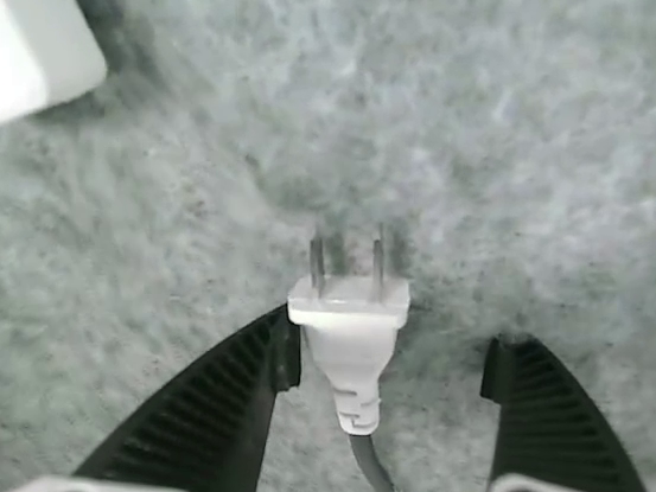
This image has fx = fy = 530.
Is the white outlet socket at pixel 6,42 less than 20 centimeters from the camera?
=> yes
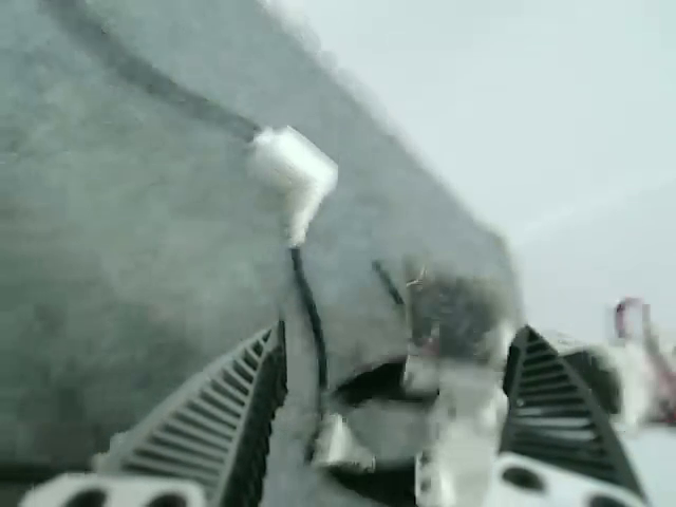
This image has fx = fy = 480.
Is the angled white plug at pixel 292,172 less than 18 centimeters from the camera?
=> no
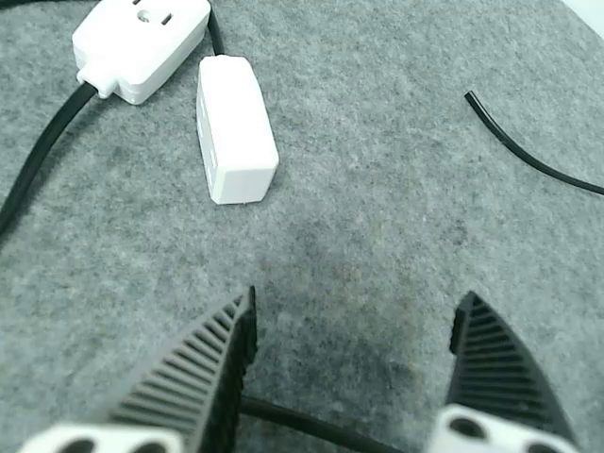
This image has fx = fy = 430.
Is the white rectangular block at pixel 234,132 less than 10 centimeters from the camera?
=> no
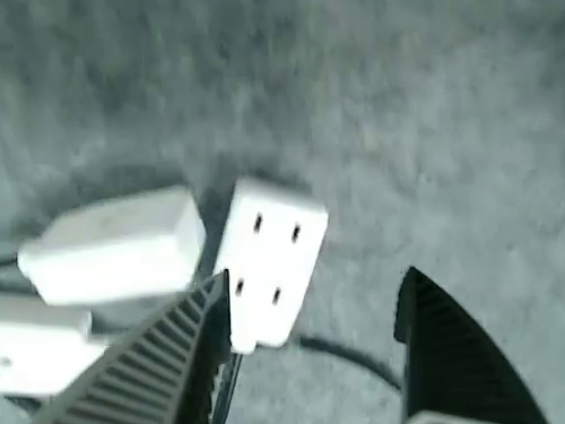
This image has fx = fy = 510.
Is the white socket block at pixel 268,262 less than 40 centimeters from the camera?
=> yes
